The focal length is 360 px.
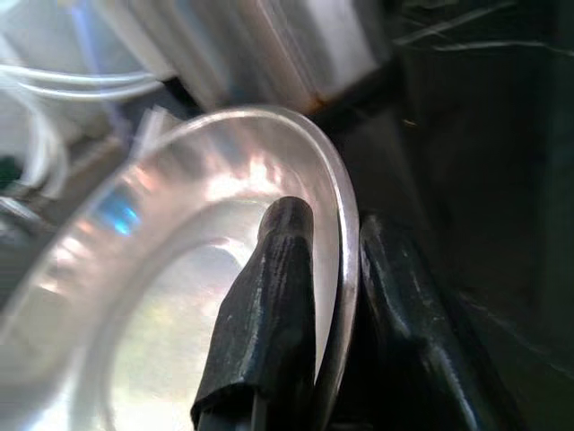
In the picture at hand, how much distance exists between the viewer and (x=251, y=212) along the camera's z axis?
172 millimetres

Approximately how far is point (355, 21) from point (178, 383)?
0.20 metres

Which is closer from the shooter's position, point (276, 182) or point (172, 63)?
point (276, 182)

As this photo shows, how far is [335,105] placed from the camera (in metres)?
0.20

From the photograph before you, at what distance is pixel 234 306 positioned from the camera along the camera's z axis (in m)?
0.06

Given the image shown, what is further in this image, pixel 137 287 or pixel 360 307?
pixel 137 287

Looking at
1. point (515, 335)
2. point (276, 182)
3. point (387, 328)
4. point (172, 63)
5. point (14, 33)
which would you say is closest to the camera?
point (387, 328)

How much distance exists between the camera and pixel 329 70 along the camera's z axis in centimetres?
19.7

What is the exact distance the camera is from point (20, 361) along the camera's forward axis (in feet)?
0.56

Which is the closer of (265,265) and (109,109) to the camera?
(265,265)

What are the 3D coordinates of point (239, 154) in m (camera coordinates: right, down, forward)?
(-0.023, -0.028, 0.176)

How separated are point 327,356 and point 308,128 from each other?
8.0cm

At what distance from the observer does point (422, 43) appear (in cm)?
21.4

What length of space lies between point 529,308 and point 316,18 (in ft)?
0.52

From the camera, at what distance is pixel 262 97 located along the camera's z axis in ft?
0.64

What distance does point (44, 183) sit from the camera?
0.948ft

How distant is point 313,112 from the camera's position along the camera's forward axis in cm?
20.1

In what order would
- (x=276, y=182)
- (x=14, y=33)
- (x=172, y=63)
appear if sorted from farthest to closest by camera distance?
(x=14, y=33) → (x=172, y=63) → (x=276, y=182)

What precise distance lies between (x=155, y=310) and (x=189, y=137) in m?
0.09

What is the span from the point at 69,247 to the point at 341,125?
167mm

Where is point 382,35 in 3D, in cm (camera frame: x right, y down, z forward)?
(5.5, -10.1, 20.0)

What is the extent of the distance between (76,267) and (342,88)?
0.18 m

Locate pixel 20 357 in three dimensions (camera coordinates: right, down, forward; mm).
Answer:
(-129, 71, 172)
